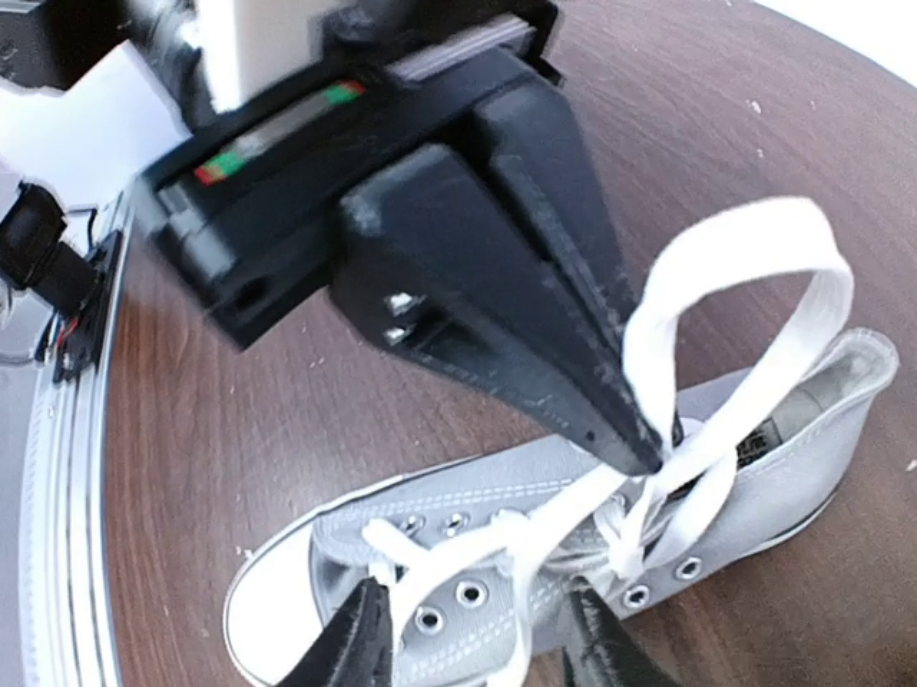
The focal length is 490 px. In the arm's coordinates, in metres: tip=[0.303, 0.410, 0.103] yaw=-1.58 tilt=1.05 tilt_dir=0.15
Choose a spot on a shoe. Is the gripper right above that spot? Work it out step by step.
Shoe: pixel (479, 544)
Where the gripper would land: (508, 608)
Error right in the picture ≈ -0.005 m
Error up in the picture ≈ 0.018 m
Picture right, in the arm's axes = (cos(yaw), sin(yaw)) = (cos(-1.58), sin(-1.58)) = (-0.009, -1.000)
Picture up, in the arm's axes = (-sin(yaw), cos(yaw)) = (1.000, -0.009)
Move = error right · picture right + error up · picture up = -0.005 · (-0.009, -1.000) + 0.018 · (1.000, -0.009) = (0.018, 0.005) m
Target = tip + move = (0.303, 0.410) + (0.018, 0.005) = (0.321, 0.415) m
Distance to move = √(0.018² + 0.005²) = 0.019 m
Lined up (within 0.02 m)? 0.019 < 0.02, so yes
